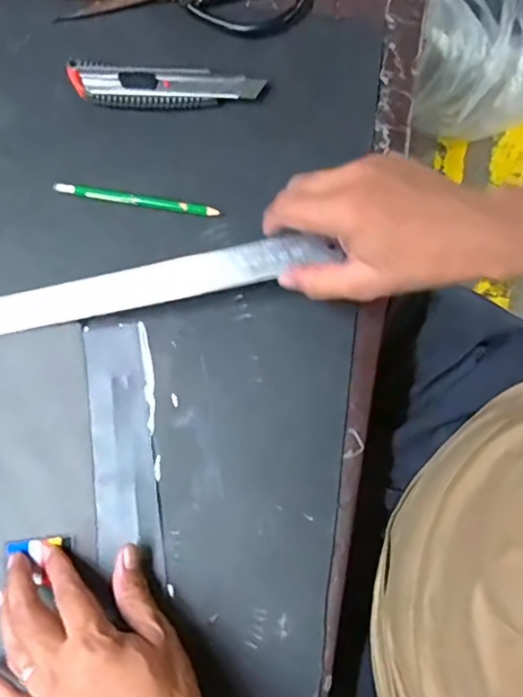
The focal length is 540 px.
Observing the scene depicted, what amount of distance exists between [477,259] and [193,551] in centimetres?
27.5

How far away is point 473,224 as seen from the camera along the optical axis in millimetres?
318

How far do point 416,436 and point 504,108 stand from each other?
1.038 meters

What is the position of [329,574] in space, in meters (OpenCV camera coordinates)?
(0.048, 0.160, 0.385)

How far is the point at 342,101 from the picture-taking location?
0.467 meters

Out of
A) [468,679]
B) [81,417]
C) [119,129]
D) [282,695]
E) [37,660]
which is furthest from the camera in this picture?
[119,129]

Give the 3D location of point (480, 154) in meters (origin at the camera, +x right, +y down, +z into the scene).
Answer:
(0.540, -0.479, 1.339)

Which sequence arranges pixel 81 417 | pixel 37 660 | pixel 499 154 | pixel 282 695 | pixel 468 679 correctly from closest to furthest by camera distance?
pixel 468 679, pixel 37 660, pixel 282 695, pixel 81 417, pixel 499 154

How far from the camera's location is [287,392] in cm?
41.7

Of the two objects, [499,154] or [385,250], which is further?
[499,154]

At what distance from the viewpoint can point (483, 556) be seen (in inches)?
11.80

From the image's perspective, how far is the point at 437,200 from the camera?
32.3 cm

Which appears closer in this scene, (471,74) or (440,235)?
(440,235)

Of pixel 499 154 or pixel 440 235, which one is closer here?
pixel 440 235

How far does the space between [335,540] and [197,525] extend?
100mm

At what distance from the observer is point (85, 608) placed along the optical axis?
1.119ft

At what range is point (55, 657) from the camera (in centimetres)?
32.7

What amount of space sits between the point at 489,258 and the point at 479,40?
1065mm

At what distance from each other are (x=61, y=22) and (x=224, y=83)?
0.540 feet

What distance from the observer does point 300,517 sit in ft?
1.293

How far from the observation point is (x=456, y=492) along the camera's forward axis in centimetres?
35.5

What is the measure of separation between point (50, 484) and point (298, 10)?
444 millimetres

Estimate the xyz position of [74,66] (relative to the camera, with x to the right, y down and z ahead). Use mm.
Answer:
(-160, -240, 463)
